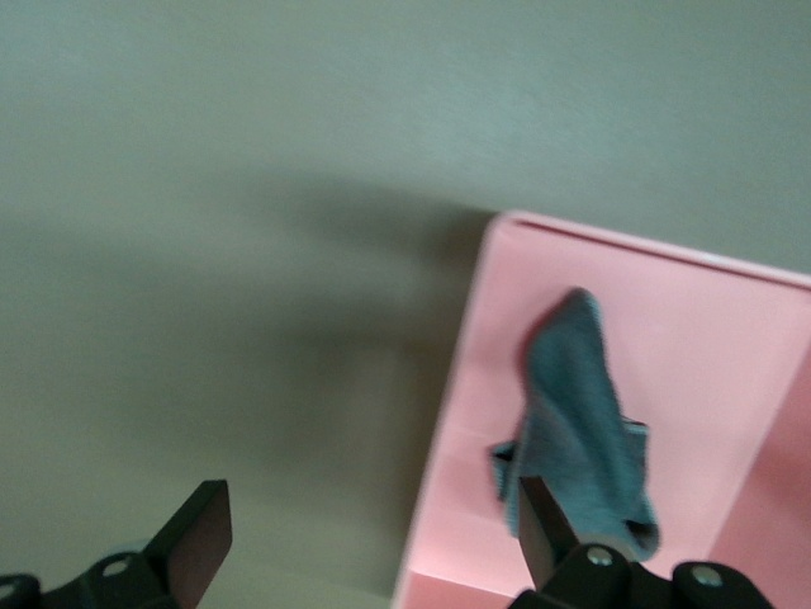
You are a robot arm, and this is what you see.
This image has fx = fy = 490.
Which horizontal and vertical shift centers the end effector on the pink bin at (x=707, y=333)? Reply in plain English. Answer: Go 21.6 cm to the right and 2.2 cm up.
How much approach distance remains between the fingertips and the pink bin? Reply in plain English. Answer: The pink bin: 17.0 cm.
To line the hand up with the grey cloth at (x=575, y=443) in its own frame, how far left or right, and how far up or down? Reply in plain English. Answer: In gripper coordinates, pointing the fingers straight at the grey cloth at (x=575, y=443) calls for a shift of 12.5 cm to the right and 5.2 cm down.
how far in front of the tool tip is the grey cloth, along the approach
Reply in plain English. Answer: Around 16.0 cm forward.
